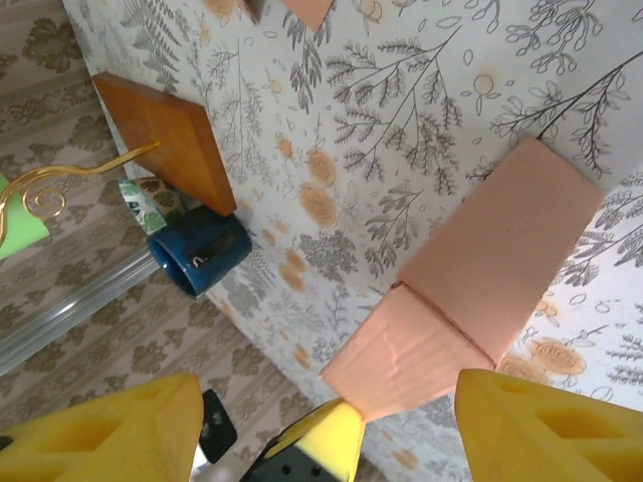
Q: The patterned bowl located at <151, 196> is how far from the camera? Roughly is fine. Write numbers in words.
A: four hundred seventy-four millimetres
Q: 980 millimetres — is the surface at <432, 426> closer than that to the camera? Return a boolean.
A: true
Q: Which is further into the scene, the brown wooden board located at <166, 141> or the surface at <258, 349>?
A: the surface at <258, 349>
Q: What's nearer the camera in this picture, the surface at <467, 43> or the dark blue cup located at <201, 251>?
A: the surface at <467, 43>
